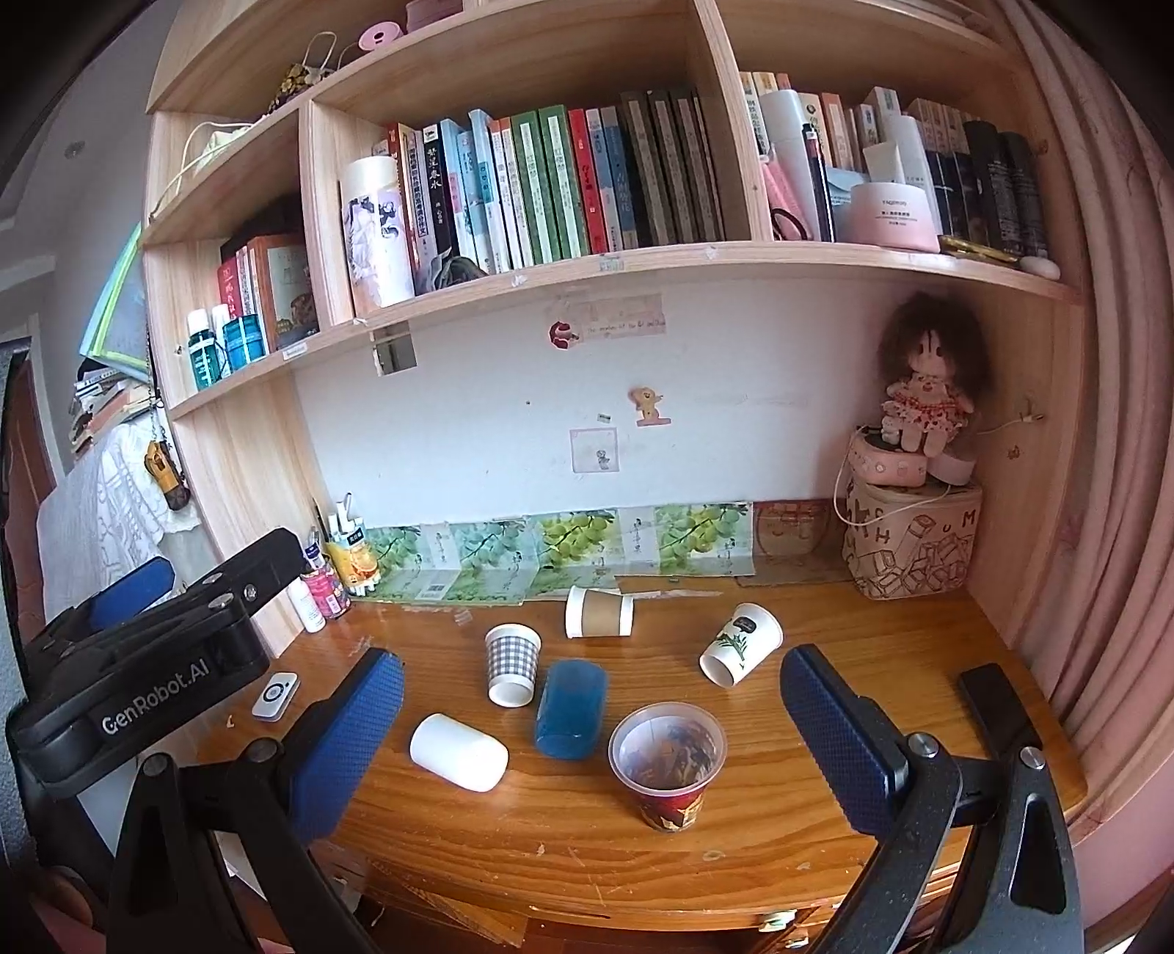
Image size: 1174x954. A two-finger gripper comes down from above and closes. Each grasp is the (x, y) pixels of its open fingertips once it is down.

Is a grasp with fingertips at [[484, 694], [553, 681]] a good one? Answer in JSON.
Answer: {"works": false, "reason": "blocked"}

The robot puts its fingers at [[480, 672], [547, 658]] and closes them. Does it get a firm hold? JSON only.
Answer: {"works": true}

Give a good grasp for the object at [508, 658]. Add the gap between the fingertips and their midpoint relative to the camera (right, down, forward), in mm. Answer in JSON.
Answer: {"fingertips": [[482, 670], [544, 661]], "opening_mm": 79, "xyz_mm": [-99, 179, 524]}

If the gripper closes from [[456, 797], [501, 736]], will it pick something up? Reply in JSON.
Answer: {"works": true}

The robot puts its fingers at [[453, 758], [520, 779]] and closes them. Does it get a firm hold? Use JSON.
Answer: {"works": false, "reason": "finger_hits_object"}

